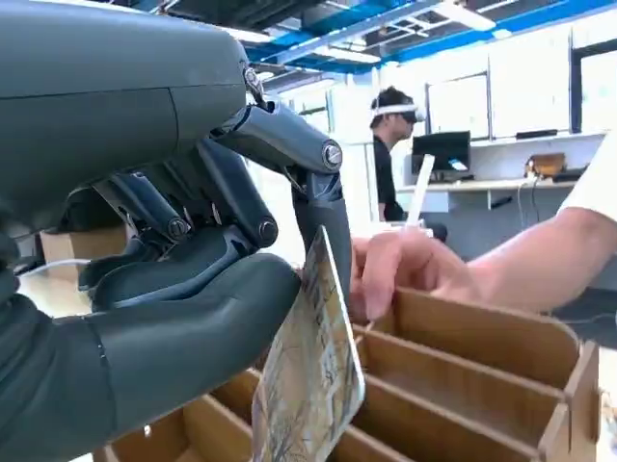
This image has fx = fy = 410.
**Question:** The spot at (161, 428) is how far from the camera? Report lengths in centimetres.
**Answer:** About 25 cm

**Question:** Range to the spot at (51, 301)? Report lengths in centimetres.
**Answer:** About 80 cm

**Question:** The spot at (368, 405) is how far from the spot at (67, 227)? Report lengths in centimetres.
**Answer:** About 93 cm

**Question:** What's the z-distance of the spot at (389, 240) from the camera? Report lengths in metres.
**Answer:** About 0.24 m

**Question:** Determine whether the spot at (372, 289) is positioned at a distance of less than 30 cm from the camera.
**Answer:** Yes

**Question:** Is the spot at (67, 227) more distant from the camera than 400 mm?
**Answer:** Yes

